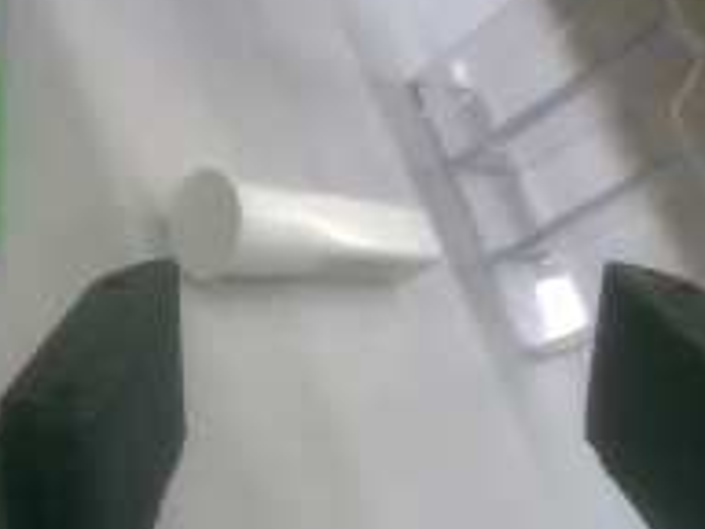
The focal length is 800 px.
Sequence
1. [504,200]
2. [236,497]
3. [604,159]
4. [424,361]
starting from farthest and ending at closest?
[504,200] > [604,159] > [424,361] > [236,497]

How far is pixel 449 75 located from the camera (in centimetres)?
32.0

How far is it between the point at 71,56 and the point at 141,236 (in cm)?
5.2

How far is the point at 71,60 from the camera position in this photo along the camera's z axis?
0.20 m

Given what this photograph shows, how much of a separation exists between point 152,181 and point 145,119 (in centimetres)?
2.0

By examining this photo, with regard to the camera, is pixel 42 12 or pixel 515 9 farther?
pixel 515 9

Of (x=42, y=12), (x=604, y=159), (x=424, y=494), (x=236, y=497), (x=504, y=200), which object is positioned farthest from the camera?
(x=504, y=200)

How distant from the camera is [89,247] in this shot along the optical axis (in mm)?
182

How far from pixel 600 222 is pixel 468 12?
179 millimetres

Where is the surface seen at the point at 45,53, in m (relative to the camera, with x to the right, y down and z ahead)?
(-0.078, -0.053, 0.198)

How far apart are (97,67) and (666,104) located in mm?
180

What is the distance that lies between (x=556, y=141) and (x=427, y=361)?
9.6 cm

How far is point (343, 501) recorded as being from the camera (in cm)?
20.6

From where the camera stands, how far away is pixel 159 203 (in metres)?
0.20

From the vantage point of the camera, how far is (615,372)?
96 mm

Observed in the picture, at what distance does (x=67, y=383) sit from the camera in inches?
2.65

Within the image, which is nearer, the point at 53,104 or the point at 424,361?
the point at 53,104

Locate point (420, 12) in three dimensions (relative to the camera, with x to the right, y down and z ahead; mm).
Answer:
(31, -117, 373)

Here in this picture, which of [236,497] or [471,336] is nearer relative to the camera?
[236,497]

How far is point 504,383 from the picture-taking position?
28.8 cm

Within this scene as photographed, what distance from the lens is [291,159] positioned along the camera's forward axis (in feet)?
0.83

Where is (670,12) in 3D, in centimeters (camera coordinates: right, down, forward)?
(10.3, -8.2, 26.4)

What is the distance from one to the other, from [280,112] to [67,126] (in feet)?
0.27
